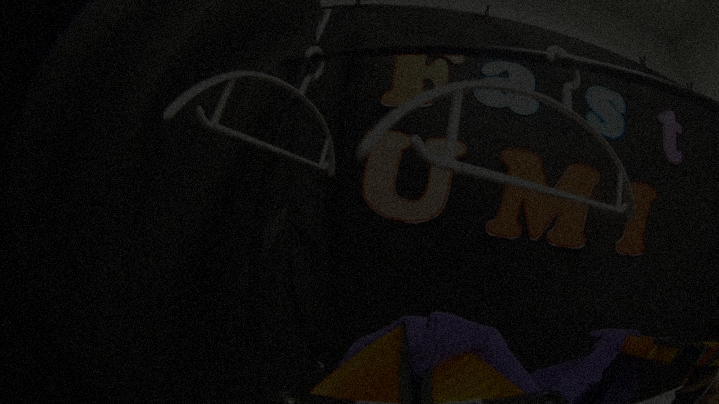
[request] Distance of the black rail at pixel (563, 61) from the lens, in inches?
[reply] 7.8 in
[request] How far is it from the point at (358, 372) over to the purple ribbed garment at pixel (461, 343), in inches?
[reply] 1.9 in
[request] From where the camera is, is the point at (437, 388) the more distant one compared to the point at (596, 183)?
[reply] no
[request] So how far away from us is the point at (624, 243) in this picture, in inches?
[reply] 24.0 in
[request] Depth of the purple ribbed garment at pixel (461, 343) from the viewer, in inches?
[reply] 4.0 in
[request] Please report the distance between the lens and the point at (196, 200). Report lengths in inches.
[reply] 21.4 in
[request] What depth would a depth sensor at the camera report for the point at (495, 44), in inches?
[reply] 29.6 in
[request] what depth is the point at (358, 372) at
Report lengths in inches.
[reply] 3.5 in
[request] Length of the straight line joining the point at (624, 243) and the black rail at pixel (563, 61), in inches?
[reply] 34.3 in
